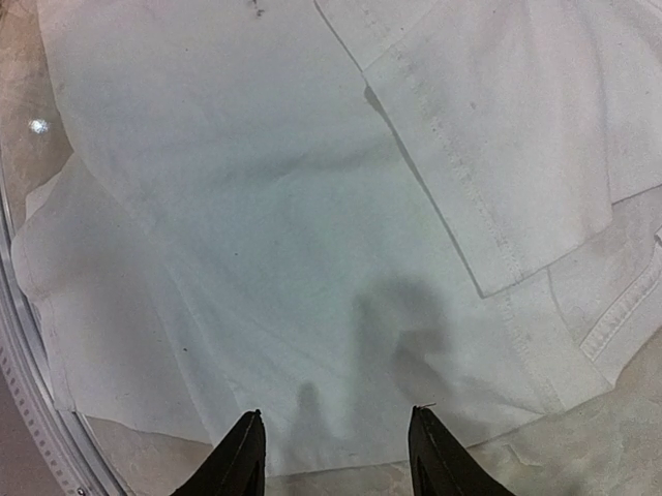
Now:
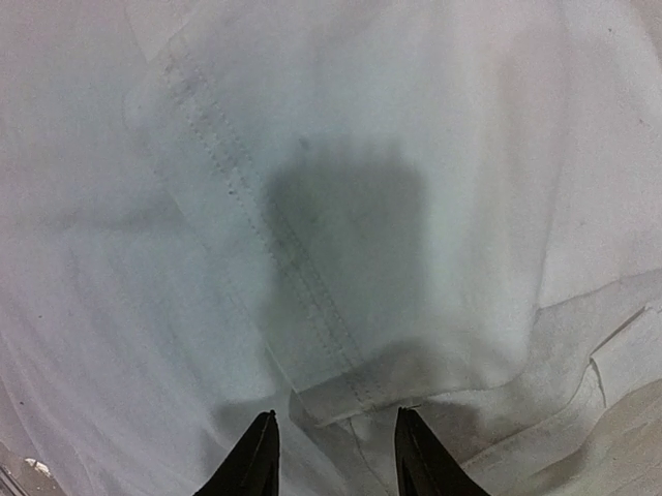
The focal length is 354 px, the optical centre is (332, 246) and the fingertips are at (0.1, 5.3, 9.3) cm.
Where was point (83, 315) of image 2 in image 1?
[289, 242]
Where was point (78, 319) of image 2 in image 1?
[282, 247]
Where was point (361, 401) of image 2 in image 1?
[512, 269]
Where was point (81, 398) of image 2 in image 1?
[264, 327]
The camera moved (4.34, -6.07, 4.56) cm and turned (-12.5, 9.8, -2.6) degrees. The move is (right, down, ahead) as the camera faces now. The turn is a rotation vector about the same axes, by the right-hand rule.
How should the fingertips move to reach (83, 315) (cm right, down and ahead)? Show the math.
Same point in image 1: (289, 242)
Lens distortion: too large to triangulate
Depth ≈ 10.1 cm
Right of the camera ≈ -8.8 cm
Down from the camera ≈ 2.4 cm
Offset = (right, down, depth) − fingertips = (-8.8, 2.4, 10.1) − (0.1, 5.3, 9.3) = (-8.9, -2.9, 0.8) cm
Would closing now pinch that exact spot? no
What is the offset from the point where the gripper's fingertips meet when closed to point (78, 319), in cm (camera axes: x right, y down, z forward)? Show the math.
Same point in image 1: (282, 247)
Lens distortion: too large to triangulate
Depth ≈ 10.2 cm
Right of the camera ≈ -9.1 cm
Down from the camera ≈ 2.6 cm
Offset = (right, down, depth) − fingertips = (-9.1, 2.6, 10.2) − (0.1, 5.3, 9.3) = (-9.2, -2.7, 0.9) cm
Would closing now pinch that exact spot? no
